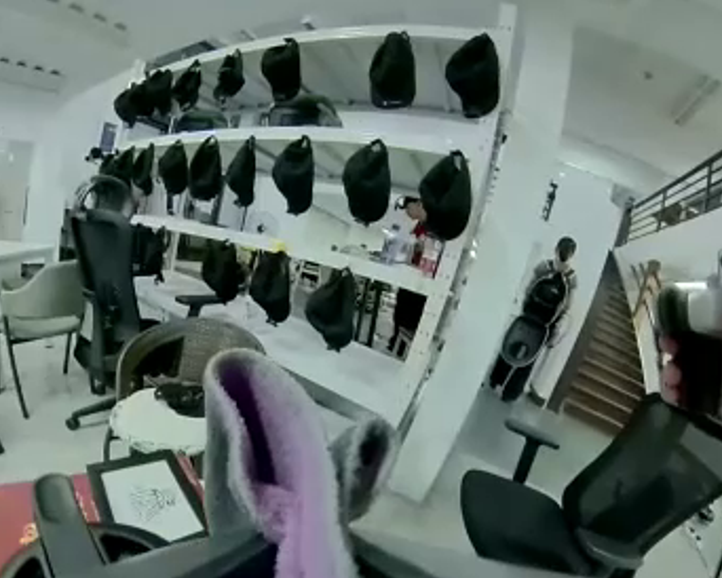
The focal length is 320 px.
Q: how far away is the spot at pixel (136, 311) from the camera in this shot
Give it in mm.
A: 1036 millimetres
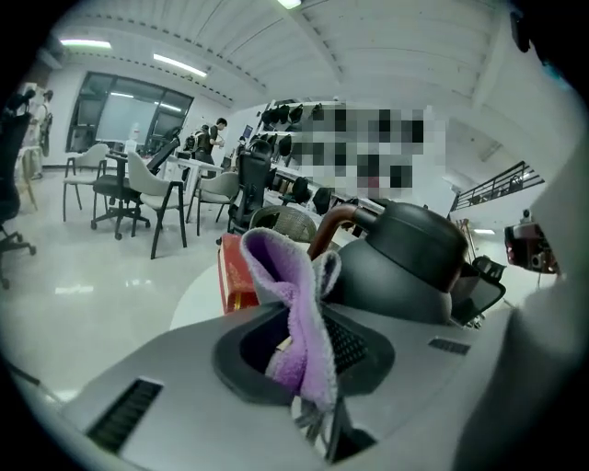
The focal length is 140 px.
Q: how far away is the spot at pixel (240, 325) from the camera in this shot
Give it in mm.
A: 61 millimetres
